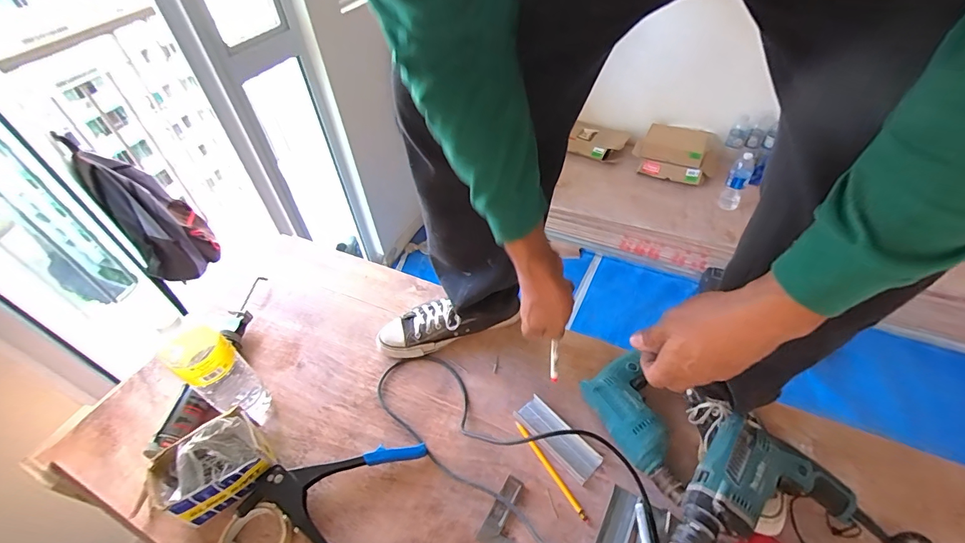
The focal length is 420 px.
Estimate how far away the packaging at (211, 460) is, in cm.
62.6
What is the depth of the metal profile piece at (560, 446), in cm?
68.2
